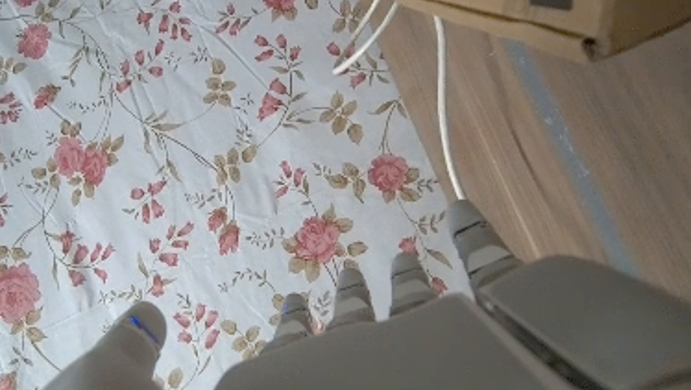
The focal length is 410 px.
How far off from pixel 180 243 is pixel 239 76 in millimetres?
231

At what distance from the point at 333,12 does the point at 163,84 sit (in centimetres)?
25.9

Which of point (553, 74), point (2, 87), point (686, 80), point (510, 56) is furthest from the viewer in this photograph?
point (2, 87)

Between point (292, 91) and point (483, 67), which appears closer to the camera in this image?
point (483, 67)

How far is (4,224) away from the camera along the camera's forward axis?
519 millimetres

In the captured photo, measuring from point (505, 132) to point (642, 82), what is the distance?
0.14 m

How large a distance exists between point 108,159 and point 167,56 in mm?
167

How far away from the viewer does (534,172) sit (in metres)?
0.33

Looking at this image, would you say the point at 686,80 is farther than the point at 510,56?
No

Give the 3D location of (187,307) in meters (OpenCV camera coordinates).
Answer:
(-0.210, 0.137, 0.503)

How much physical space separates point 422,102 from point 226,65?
0.903 feet

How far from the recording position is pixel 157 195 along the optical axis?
1.758 ft

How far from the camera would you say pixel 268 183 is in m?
0.54

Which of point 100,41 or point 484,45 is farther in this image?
point 100,41

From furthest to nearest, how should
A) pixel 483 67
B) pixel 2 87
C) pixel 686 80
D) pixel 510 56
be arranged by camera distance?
pixel 2 87 > pixel 483 67 > pixel 510 56 > pixel 686 80

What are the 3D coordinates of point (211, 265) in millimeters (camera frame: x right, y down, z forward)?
(-179, 86, 516)

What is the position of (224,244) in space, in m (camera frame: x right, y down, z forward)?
(-0.163, 0.061, 0.522)

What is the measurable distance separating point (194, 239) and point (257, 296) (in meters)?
0.11

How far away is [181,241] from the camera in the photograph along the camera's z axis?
20.56 inches

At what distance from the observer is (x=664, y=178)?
22.3 centimetres

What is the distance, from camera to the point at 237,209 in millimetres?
533

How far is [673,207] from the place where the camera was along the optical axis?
0.22 metres

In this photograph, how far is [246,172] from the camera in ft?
1.78
